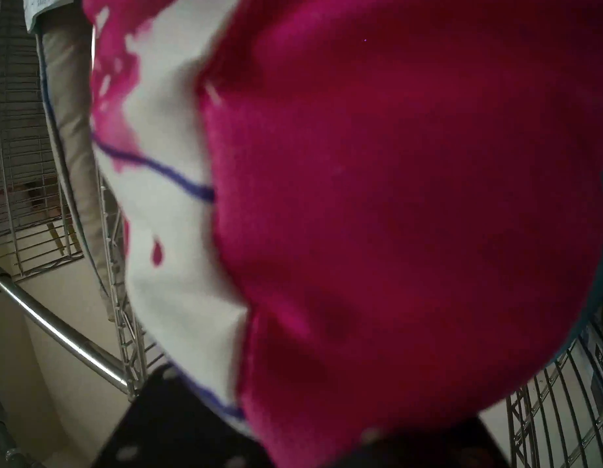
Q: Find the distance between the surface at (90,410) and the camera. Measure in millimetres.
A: 1629 millimetres
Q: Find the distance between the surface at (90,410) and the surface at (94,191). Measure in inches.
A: 77.2 inches
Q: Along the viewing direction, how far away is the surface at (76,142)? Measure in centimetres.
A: 28.9 centimetres
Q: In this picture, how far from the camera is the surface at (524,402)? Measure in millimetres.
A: 305 millimetres
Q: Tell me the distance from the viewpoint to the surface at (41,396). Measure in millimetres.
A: 1862 millimetres
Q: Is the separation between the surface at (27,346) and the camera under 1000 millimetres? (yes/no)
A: No
